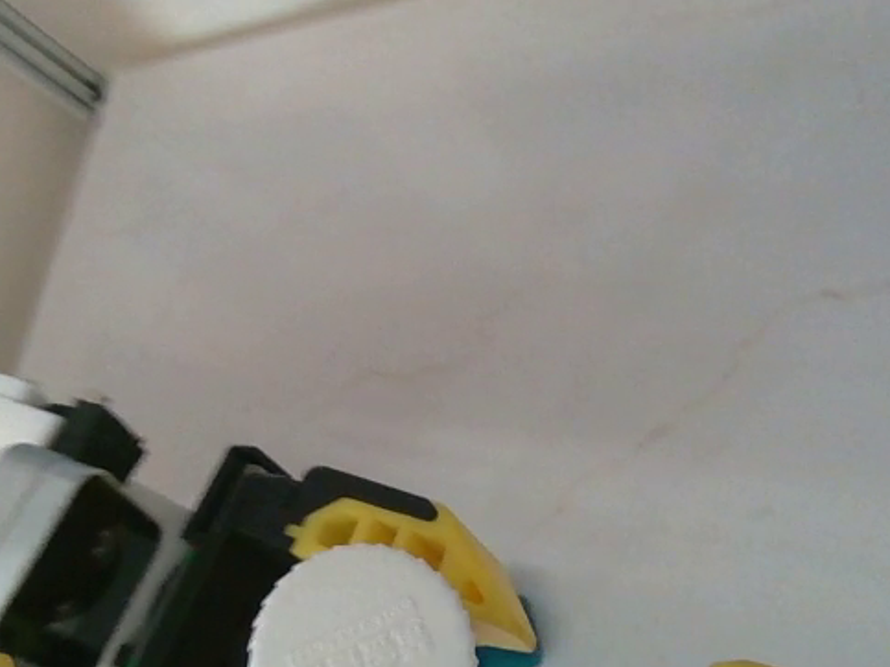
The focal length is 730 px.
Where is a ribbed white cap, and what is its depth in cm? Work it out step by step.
Pixel: (362, 643)
Edges: (249, 665), (474, 665)
Span in the image = 474 − 249 = 225 px
Physical span ≈ 3.9 cm
Depth = focal length × physical span / span in the image = 730 × 3.9 / 225 = 12.7 cm
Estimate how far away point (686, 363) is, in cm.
36.3
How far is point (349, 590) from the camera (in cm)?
13.1
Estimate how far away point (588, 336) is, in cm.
39.5
